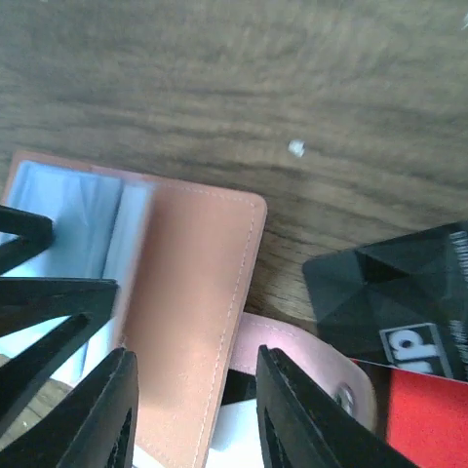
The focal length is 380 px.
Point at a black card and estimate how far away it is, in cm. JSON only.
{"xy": [411, 302], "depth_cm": 11.9}
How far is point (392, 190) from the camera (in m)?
0.125
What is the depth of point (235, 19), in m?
0.158
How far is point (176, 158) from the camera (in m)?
0.166
